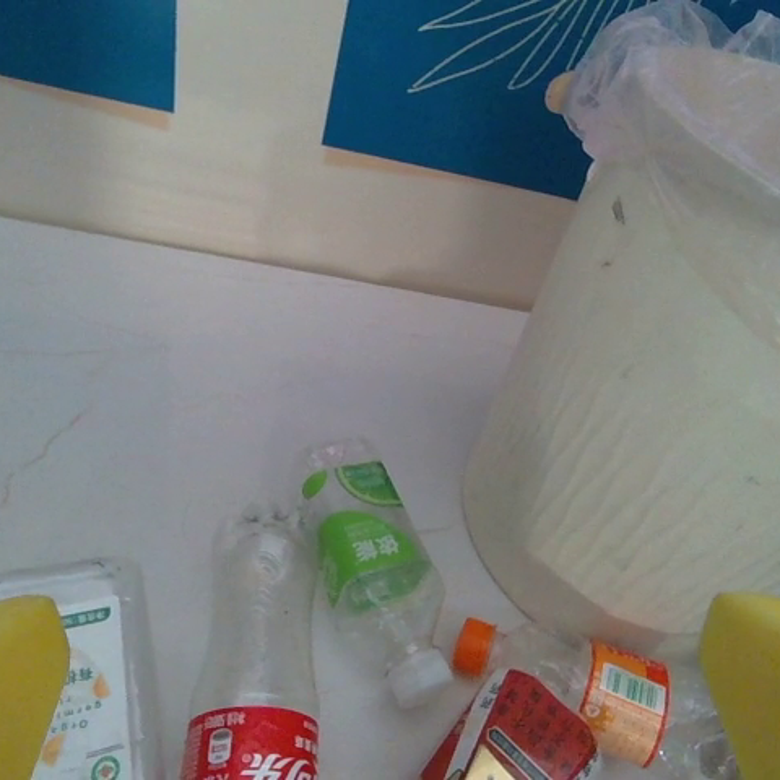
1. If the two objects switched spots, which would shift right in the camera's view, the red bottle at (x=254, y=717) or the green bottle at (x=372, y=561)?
The red bottle
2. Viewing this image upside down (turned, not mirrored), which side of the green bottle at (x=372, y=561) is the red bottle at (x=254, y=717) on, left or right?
Right
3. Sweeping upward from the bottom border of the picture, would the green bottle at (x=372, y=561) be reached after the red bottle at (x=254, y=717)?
Yes
